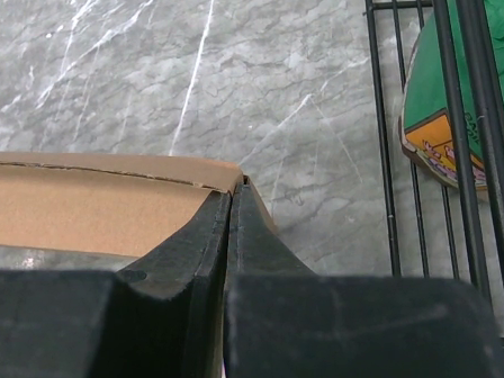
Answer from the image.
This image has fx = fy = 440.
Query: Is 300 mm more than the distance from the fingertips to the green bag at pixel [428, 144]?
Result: yep
